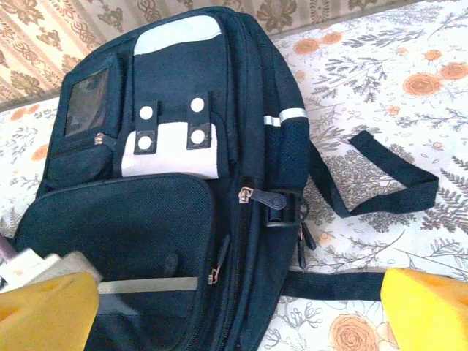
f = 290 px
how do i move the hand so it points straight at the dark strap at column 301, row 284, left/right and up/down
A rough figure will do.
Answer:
6 cm to the right / 14 cm down
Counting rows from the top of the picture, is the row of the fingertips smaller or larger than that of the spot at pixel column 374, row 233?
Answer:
Larger
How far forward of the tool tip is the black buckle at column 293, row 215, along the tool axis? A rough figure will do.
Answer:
14 cm
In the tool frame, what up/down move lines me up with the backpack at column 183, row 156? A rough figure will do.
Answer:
3 cm down
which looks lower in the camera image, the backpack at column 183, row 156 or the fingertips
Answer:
The fingertips
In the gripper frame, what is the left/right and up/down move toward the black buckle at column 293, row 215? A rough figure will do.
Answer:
5 cm to the right / 6 cm down
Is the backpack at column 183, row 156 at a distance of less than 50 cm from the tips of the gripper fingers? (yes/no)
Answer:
Yes
